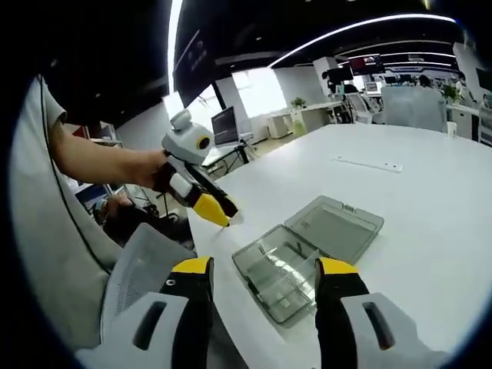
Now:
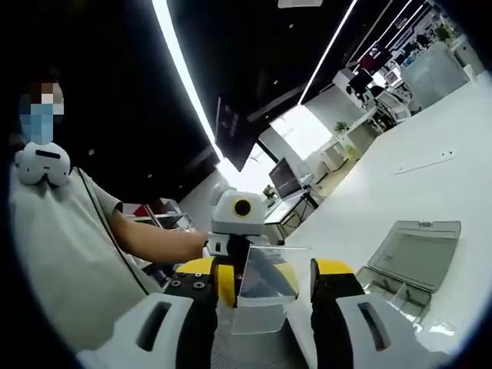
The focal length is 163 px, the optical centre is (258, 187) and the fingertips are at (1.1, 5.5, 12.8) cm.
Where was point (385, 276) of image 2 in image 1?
[300, 239]
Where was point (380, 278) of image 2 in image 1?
[294, 241]
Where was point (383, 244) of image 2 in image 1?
[303, 211]
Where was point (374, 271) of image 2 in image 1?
[289, 232]
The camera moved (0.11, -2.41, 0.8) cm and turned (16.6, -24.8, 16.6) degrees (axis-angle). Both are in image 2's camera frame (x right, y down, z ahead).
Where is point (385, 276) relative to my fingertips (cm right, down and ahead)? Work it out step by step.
Same point in image 1: (300, 239)
Lens distortion: too large to triangulate
Estimated depth ~ 17.2 cm
Right of the camera ~ 20.5 cm
Down from the camera ~ 14.4 cm
Offset = (right, down, depth) - fingertips = (20.5, 14.4, 17.2) - (1.1, 5.5, 12.8) = (19.4, 8.9, 4.4) cm
Between the fingers? no
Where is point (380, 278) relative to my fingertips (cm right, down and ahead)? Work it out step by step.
Same point in image 1: (294, 241)
Lens distortion: too large to triangulate
Estimated depth ~ 18.6 cm
Right of the camera ~ 20.9 cm
Down from the camera ~ 15.7 cm
Offset = (right, down, depth) - fingertips = (20.9, 15.7, 18.6) - (1.1, 5.5, 12.8) = (19.8, 10.2, 5.8) cm
Between the fingers? no
